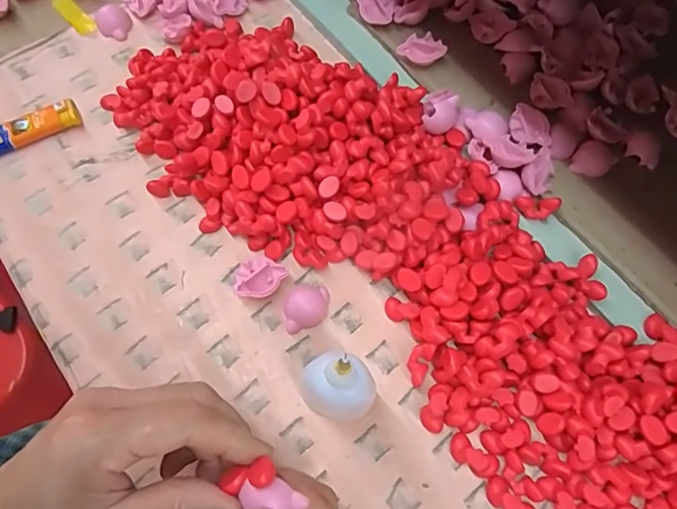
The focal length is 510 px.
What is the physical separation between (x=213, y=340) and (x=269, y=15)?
30.7 cm

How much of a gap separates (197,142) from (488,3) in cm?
27.3

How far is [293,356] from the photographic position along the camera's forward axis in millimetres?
339

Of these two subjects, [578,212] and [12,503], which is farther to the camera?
[578,212]

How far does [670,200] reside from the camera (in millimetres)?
383

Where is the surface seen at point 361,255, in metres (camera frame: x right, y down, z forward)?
(0.016, 0.001, 0.356)

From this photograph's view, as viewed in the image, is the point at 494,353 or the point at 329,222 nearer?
the point at 494,353

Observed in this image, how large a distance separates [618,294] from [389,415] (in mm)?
180

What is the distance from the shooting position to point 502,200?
0.368 m

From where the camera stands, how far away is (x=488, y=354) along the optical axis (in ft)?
1.058

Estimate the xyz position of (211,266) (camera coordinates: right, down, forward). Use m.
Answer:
(-0.092, 0.009, 0.365)

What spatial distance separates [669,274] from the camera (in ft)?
1.170

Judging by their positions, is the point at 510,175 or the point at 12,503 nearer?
the point at 12,503

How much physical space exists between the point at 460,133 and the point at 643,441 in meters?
0.239

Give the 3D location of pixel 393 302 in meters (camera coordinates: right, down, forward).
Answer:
(0.038, 0.033, 0.352)

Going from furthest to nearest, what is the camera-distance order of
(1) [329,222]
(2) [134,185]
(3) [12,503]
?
1. (2) [134,185]
2. (1) [329,222]
3. (3) [12,503]

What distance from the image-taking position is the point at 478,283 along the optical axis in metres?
0.337

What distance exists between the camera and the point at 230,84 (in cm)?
35.9

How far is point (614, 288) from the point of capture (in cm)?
35.3

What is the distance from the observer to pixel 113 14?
1.451 ft

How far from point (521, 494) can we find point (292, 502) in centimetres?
15.0

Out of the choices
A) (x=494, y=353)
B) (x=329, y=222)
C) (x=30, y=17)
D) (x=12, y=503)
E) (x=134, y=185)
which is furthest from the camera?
(x=30, y=17)

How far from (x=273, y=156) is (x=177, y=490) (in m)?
0.218
